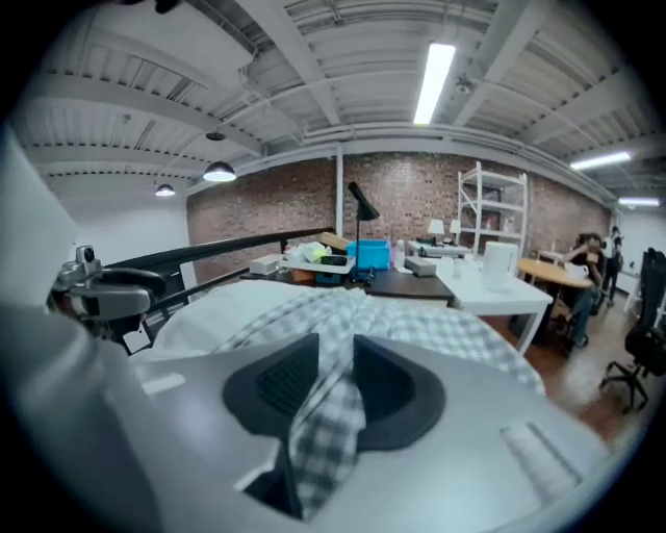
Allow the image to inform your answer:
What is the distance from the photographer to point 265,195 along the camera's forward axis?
332.3cm

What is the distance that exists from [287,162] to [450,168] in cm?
318.8

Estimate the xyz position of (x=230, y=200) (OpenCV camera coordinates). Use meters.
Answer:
(-2.855, -1.623, 3.681)

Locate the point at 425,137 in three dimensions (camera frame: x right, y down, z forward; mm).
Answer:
(1605, -2174, 2152)

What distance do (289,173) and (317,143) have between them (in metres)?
0.863

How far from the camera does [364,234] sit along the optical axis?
9.388 feet

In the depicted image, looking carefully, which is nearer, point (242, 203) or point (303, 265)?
point (303, 265)

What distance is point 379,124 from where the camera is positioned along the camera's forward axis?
1.904 meters

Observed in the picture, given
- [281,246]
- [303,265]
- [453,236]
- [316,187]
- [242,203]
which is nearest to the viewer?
[303,265]

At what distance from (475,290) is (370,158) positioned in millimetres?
2787

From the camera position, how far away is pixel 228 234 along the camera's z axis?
392.6 centimetres

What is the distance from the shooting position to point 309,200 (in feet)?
10.001

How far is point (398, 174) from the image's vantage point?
247.4 centimetres

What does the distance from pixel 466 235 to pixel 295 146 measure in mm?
3842

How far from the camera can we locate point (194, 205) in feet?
14.012

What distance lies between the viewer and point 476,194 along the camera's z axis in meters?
2.081

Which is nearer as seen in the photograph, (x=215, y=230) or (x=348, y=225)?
(x=348, y=225)

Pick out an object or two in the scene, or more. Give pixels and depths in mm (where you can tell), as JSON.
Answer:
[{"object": "blue bin", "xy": [369, 254], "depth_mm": 1014}, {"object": "pillowcase", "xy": [327, 416]}]
